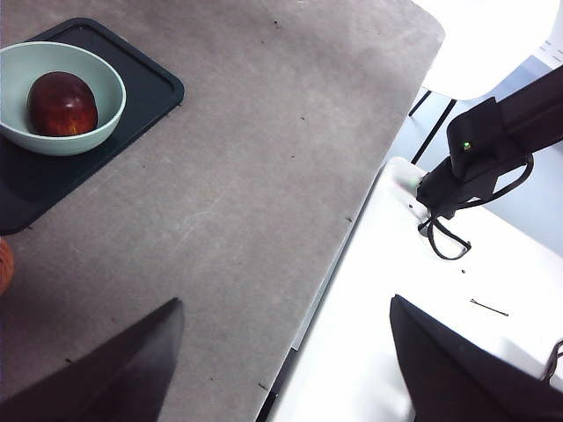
Prompt: which is deeper the surface at (322, 112) or the surface at (14, 233)
Response: the surface at (322, 112)

Prompt: Of the surface at (193, 49) and the surface at (500, 121), which one is farther from the camera?
Response: the surface at (193, 49)

Prompt: Which is at less depth: the surface at (166, 86) or the surface at (39, 61)?
Response: the surface at (39, 61)

Prompt: Not the pixel distance, the real one: how far is the surface at (500, 121) from the surface at (390, 182) in centimetres?
Response: 16 cm

Prompt: How far is the surface at (322, 112) to the surface at (166, 86) in centimetres?
Response: 22 cm

